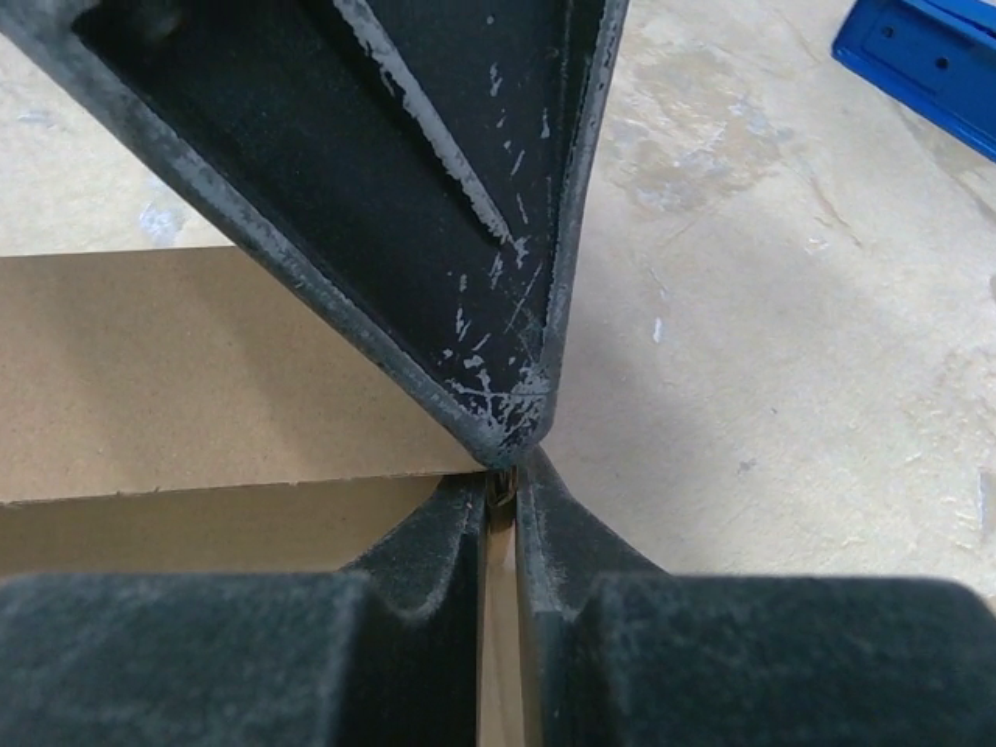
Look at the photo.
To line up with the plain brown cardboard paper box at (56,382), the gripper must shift left.
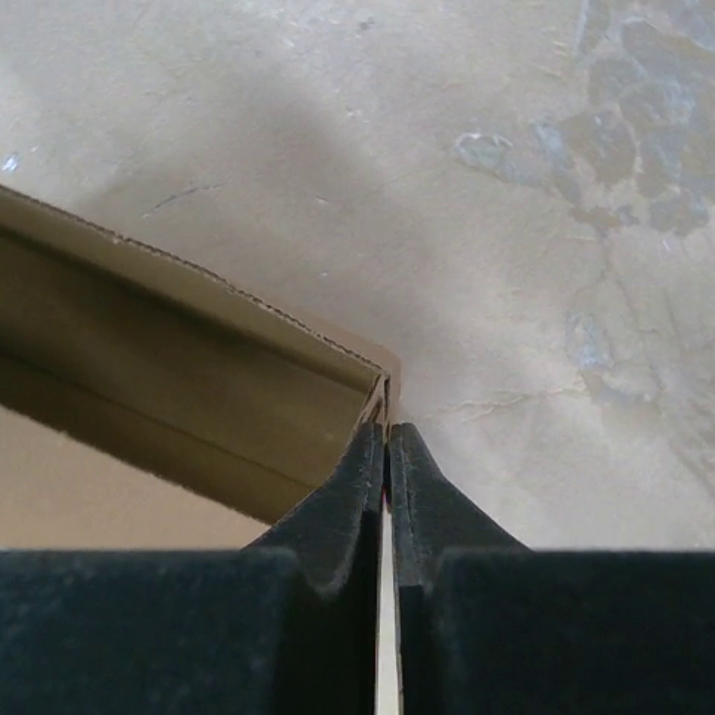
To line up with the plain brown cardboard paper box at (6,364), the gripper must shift left.
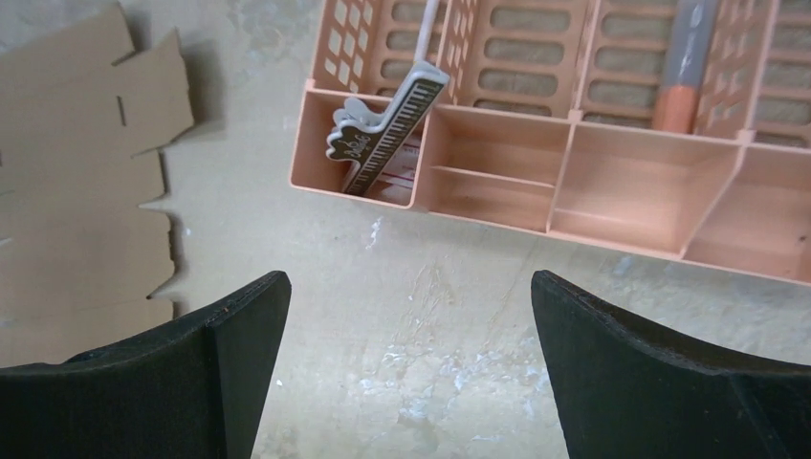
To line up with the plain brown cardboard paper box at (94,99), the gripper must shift left.
